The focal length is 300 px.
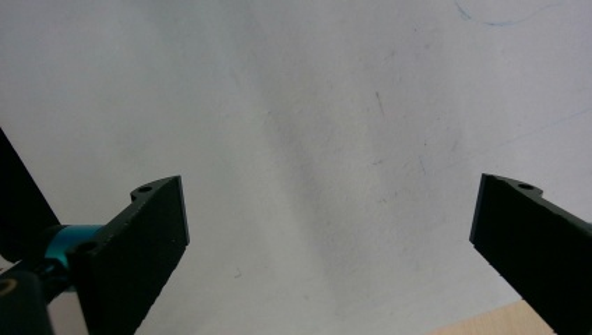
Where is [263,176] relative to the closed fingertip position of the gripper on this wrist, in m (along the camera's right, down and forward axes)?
(-0.031, 0.000, 0.094)

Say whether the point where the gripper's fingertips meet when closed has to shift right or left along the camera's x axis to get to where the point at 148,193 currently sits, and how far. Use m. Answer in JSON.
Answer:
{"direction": "left", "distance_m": 0.050}

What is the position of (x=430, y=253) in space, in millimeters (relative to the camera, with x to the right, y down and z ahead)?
(98, 62, 218)

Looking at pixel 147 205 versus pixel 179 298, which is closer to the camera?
pixel 147 205

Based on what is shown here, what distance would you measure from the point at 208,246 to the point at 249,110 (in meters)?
0.101

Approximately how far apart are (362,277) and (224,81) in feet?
0.549

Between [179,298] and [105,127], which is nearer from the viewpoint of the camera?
[105,127]

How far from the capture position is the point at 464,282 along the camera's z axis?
0.731 ft

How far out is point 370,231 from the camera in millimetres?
215

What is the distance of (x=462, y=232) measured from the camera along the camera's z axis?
0.215m

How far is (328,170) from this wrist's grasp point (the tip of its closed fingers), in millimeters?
95

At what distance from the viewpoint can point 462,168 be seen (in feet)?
0.676

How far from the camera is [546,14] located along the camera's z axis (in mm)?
186

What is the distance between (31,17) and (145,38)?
70 mm

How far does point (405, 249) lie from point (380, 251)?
0.059ft

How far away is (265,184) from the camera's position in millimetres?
208

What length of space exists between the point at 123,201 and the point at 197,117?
80mm

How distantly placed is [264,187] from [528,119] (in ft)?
0.595

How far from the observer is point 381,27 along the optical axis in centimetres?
18.8

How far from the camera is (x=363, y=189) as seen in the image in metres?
0.209

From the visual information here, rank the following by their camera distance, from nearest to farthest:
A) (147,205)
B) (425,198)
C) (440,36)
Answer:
(147,205) → (440,36) → (425,198)

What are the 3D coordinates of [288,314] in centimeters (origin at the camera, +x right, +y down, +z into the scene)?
(-0.5, 11.1, 22.8)

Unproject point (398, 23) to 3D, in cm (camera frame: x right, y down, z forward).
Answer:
(6.4, -8.9, 18.7)

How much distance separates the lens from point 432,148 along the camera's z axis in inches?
8.00

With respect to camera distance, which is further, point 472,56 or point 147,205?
point 472,56

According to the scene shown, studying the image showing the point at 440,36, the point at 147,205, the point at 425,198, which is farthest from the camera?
the point at 425,198

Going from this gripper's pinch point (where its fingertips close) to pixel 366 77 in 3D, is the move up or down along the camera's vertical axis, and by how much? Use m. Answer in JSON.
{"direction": "up", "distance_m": 0.064}
